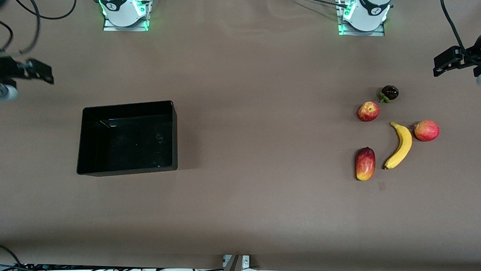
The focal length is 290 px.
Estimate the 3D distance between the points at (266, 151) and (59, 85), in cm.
87.2
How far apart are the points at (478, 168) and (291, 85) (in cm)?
74.9
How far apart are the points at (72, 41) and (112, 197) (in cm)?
70.1
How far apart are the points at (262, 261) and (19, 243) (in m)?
0.820
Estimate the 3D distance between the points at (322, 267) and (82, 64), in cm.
120.3
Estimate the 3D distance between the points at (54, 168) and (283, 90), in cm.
90.9
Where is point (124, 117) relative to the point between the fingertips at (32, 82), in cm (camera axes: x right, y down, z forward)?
7.5, 7.1, 38.6
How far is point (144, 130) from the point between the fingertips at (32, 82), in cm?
42.1
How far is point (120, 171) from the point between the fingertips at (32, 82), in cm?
43.0
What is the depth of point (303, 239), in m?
0.989
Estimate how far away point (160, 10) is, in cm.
129.1
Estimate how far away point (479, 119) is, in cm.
112.8
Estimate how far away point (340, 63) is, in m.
1.207
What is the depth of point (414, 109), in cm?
114.1
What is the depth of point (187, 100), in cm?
115.1
